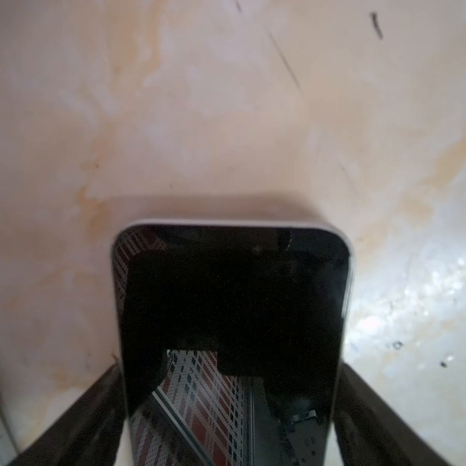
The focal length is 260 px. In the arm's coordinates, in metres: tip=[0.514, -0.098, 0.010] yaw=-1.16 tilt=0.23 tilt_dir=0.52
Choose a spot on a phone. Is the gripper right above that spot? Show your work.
Phone: at (209, 389)
Spot straight below the gripper: (226, 381)
Error right in the image: about -0.005 m
Error up in the image: about 0.008 m, ignoring height (the point only appears below the landing spot because of the viewpoint)
Image right, in the arm's axes = (cos(yaw), sin(yaw)) = (cos(-1.16), sin(-1.16)) = (0.399, -0.917)
Image up, in the arm's axes = (-sin(yaw), cos(yaw)) = (0.917, 0.399)
Move = error right * image right + error up * image up = -0.005 * (0.399, -0.917) + 0.008 * (0.917, 0.399) = (0.005, 0.008) m
New position = tip + move = (0.514, -0.098) + (0.005, 0.008) = (0.519, -0.090) m
Distance to move = sqrt(0.005^2 + 0.008^2) = 0.009 m
Lined up (within 0.02 m)? 0.009 < 0.02, so yes
